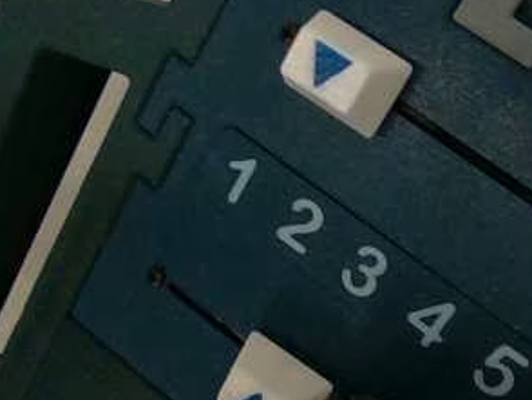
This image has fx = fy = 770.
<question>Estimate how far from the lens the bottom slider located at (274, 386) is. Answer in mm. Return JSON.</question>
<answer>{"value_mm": 146}</answer>
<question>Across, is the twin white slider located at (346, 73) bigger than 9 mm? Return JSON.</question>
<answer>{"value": true}</answer>
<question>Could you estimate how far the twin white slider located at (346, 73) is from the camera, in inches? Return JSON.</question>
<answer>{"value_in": 4.8}</answer>
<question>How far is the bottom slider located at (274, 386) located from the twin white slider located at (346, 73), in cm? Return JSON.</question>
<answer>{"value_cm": 5.9}</answer>
